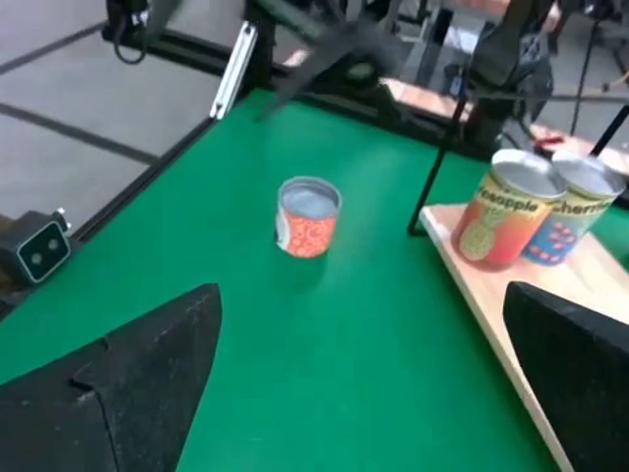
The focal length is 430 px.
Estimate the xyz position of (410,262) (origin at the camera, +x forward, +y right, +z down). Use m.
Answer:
(0.466, 0.106, 0.029)

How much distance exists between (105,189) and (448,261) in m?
1.523

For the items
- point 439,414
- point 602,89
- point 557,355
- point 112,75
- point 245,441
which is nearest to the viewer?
point 557,355

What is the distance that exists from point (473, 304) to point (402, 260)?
0.101m

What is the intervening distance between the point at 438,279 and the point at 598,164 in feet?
0.625

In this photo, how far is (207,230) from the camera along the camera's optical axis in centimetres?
45.7

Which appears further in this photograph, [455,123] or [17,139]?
[17,139]

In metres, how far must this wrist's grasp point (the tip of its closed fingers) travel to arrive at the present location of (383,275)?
0.345

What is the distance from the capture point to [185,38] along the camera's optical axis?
68.3cm

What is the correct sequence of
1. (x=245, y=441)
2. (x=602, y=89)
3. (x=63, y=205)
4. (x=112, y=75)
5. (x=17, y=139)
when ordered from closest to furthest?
(x=245, y=441) < (x=63, y=205) < (x=17, y=139) < (x=112, y=75) < (x=602, y=89)

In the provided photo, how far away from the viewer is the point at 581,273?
0.430 metres

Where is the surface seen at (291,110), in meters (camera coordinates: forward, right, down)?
(0.653, -0.034, -0.191)

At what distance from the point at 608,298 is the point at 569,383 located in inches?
16.14

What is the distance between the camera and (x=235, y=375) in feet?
1.147

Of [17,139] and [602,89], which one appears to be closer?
[17,139]

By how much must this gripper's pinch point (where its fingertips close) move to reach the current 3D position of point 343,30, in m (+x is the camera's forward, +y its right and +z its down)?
(0.175, 0.005, -0.155)

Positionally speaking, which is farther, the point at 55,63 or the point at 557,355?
the point at 55,63

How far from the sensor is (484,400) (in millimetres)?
363

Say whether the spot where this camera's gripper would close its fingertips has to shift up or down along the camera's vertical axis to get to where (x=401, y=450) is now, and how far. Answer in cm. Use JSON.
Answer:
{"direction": "down", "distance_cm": 14.6}

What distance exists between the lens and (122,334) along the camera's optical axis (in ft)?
0.256

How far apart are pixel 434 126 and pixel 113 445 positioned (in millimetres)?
656

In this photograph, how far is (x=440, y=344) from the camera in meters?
0.398

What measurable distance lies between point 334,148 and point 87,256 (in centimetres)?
33.9

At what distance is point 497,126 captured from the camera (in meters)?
0.608

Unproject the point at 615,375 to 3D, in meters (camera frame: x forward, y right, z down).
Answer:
(0.069, 0.050, 0.023)

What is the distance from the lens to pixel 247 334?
377mm

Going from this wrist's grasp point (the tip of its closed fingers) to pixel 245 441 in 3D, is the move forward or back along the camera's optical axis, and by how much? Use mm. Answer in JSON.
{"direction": "forward", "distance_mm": 207}
